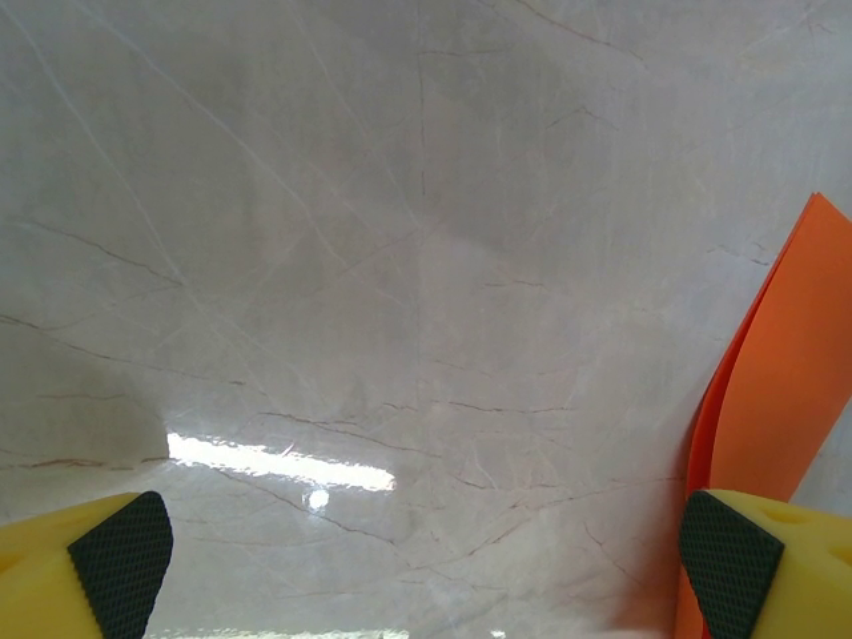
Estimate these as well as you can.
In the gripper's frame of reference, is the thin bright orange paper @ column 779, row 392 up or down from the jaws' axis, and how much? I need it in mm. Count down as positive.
39
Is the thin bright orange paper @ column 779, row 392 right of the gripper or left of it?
right
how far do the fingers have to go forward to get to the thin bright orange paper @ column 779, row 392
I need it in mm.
99
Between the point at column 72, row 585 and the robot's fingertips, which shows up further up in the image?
the robot's fingertips
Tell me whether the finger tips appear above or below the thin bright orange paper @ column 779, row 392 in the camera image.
below
